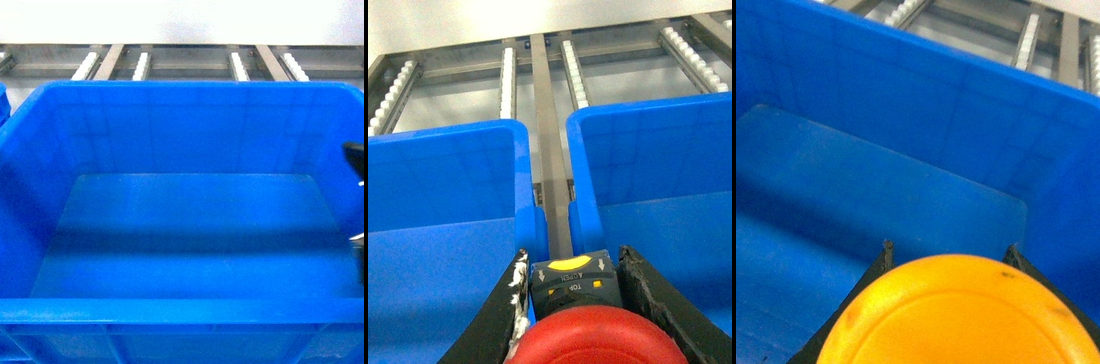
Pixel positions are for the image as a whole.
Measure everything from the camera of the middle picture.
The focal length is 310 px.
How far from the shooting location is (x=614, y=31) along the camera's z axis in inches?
34.89

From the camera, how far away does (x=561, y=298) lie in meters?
0.08

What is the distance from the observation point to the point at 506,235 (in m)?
0.41

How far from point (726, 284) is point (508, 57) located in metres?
0.74

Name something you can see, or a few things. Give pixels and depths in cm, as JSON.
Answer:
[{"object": "metal rail", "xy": [554, 182], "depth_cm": 45.6}, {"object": "blue box", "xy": [663, 114], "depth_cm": 32.8}, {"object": "red button", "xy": [599, 338], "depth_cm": 6.4}]

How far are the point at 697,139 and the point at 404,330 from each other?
0.41 metres

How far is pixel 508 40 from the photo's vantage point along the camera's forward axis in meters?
0.89

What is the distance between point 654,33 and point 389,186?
33.26 inches

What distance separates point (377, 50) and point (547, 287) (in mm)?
1013

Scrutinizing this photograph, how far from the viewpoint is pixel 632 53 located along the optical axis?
2.965 feet

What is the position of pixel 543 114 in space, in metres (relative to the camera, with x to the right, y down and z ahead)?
(-0.013, -0.133, 0.610)

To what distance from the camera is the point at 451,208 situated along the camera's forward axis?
0.41 meters

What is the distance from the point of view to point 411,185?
0.37 m

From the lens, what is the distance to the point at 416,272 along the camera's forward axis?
0.39 metres

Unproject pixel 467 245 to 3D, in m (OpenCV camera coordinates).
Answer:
(-0.110, 0.085, 0.408)

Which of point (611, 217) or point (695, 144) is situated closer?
point (695, 144)

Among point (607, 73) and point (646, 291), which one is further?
point (607, 73)

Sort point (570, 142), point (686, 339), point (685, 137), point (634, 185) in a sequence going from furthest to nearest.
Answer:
point (634, 185) → point (685, 137) → point (570, 142) → point (686, 339)
